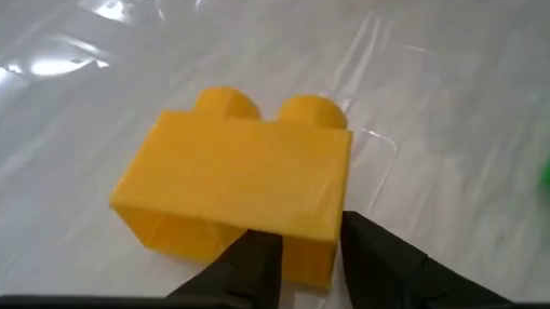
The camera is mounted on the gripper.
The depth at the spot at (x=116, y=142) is 156 millimeters.
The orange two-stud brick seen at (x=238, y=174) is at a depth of 97 millimeters.
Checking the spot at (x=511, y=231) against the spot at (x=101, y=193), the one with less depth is the spot at (x=511, y=231).
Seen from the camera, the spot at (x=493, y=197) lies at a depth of 128 millimeters.
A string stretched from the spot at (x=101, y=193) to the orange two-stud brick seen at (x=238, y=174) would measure 78 millimeters.
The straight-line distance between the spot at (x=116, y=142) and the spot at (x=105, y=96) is 30 millimeters.
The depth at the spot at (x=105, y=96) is 171 millimeters.
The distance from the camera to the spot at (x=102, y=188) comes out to 145 millimeters.
